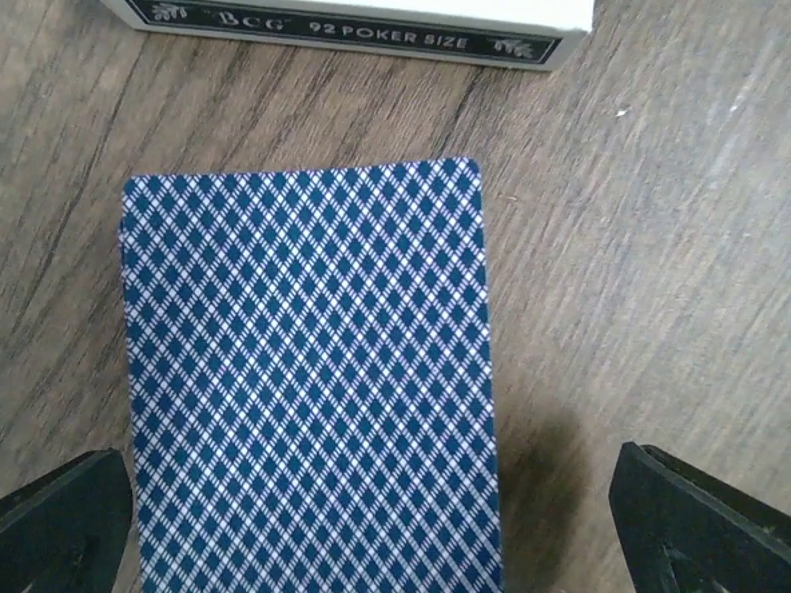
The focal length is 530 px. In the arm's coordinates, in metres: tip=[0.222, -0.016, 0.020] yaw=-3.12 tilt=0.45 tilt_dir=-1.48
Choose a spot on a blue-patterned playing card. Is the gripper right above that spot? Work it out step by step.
Blue-patterned playing card: at (307, 306)
Spot straight below the gripper: (373, 470)
Gap right in the image: about -0.012 m
Gap up in the image: about 0.032 m
Image right, in the arm's axes = (cos(yaw), sin(yaw)) = (cos(-3.12), sin(-3.12)) = (-1.000, -0.022)
Image up, in the arm's axes = (-sin(yaw), cos(yaw)) = (0.022, -1.000)
Move = gap right * image right + gap up * image up = -0.012 * (-1.000, -0.022) + 0.032 * (0.022, -1.000) = (0.013, -0.032) m
Target = tip + move = (0.222, -0.016) + (0.013, -0.032) = (0.235, -0.048) m
Distance to move = sqrt(0.013^2 + (-0.032)^2) = 0.035 m
Lined up (within 0.02 m)? 0.035 >= 0.02, so no
